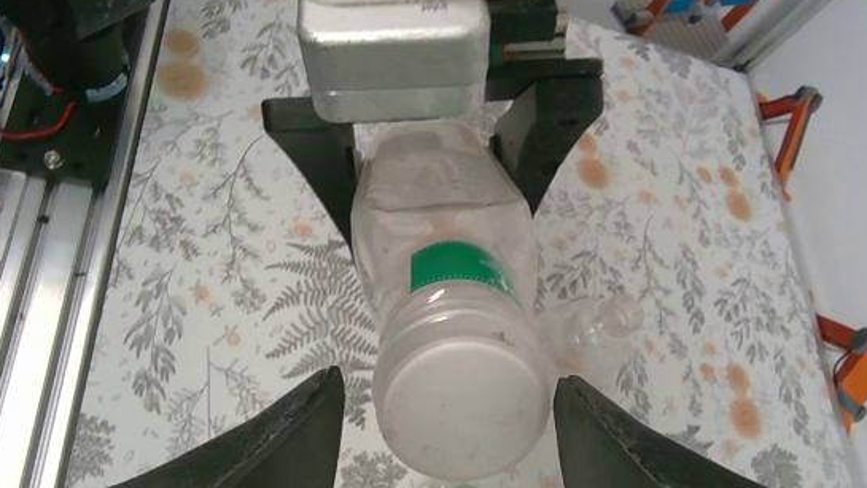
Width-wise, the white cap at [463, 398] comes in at 0.039 metres.
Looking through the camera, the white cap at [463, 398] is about 0.137 metres away.
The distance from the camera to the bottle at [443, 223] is 0.191 metres.
